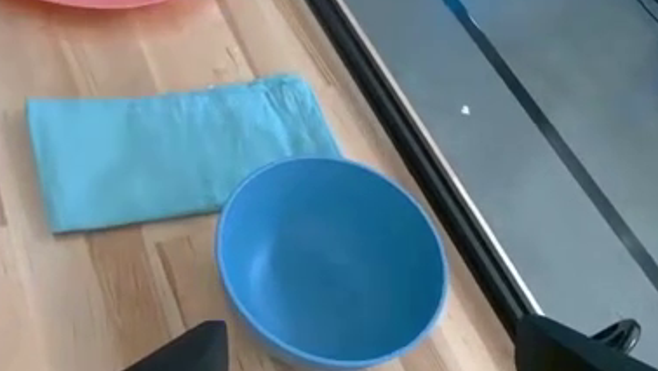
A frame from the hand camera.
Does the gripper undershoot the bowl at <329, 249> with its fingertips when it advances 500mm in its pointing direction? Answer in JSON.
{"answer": false}
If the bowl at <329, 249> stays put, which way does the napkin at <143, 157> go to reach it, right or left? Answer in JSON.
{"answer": "right"}
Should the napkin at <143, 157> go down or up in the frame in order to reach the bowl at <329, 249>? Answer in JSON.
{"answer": "down"}
